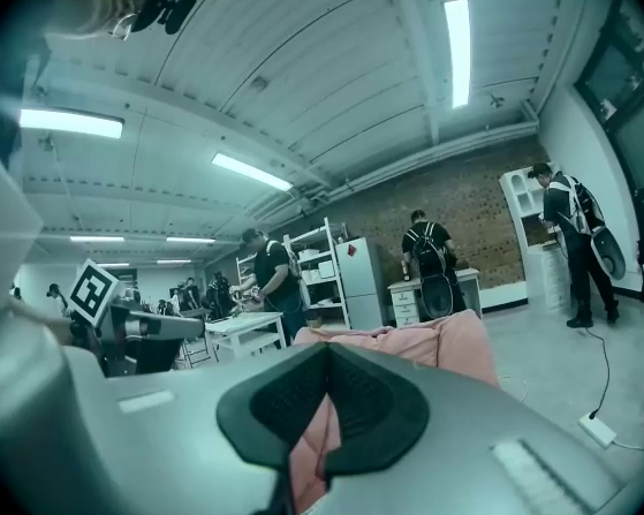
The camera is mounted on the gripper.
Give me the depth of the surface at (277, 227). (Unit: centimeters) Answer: 433.0 cm
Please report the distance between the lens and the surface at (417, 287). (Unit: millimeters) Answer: 2092 mm
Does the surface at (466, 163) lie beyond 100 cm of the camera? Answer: Yes
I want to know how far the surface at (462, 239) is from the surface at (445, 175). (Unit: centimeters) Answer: 105.5 cm
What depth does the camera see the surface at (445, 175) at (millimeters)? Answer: 2235 mm
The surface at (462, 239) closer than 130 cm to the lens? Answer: No
